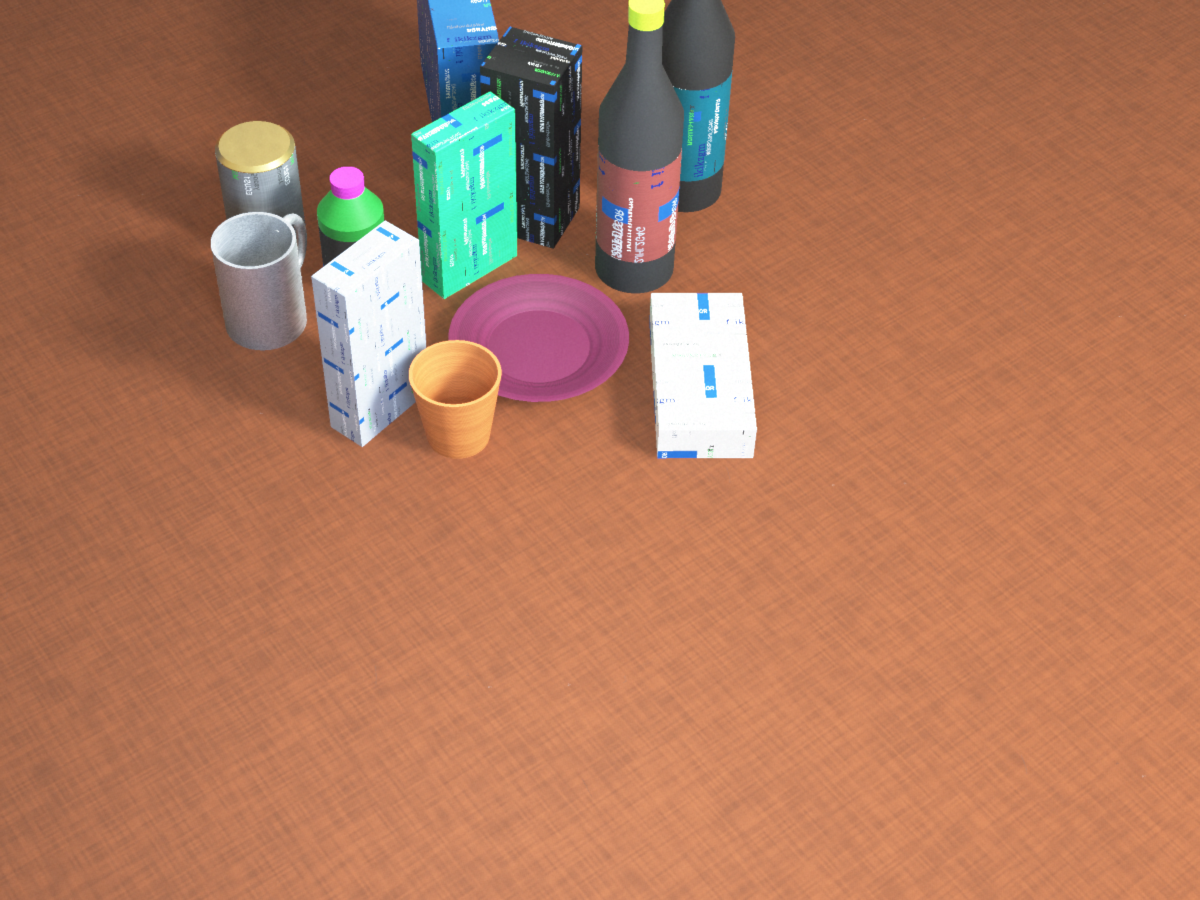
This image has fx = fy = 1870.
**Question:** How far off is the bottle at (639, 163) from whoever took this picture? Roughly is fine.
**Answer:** Its depth is about 1.7m.

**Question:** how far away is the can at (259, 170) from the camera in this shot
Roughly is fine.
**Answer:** About 1.7m.

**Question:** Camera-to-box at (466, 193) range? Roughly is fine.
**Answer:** It's roughly 1.7m from the lens.

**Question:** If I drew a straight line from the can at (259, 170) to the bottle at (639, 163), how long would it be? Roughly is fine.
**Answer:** About 0.4m.

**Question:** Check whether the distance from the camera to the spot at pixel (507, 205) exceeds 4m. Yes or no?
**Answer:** no

